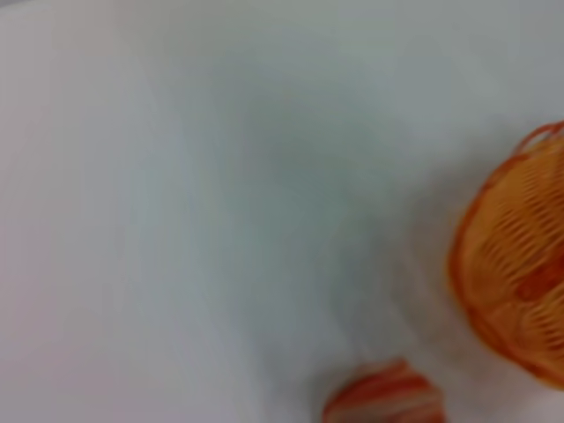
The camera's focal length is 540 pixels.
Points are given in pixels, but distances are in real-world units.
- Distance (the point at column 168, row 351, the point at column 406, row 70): 0.243 m
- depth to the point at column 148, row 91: 0.342 m
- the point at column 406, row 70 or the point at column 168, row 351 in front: the point at column 168, row 351
